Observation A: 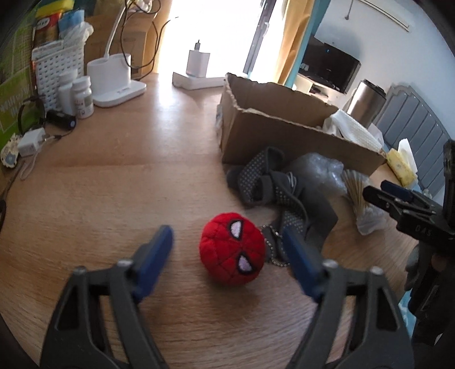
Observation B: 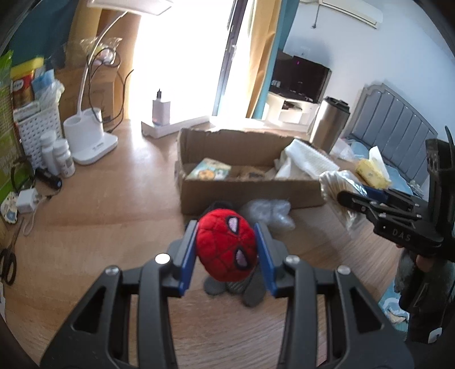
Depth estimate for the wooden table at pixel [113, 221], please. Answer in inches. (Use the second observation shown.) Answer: 7.3 inches
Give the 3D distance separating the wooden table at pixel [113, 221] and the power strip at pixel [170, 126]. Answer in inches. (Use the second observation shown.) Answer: 10.0 inches
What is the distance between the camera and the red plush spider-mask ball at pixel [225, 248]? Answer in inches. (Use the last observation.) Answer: 3.8 inches
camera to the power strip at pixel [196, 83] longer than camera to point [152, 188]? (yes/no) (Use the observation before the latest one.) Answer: yes
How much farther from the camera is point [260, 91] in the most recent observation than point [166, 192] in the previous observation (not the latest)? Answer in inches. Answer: 33.7 inches
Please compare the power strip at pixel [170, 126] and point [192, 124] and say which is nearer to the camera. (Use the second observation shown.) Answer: the power strip at pixel [170, 126]
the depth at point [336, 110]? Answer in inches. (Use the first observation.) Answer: 10.1 inches
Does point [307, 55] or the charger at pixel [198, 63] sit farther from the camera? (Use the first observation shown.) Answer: point [307, 55]
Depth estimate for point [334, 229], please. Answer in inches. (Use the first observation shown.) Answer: 6.4 inches
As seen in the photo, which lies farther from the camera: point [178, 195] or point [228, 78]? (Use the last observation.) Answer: point [228, 78]
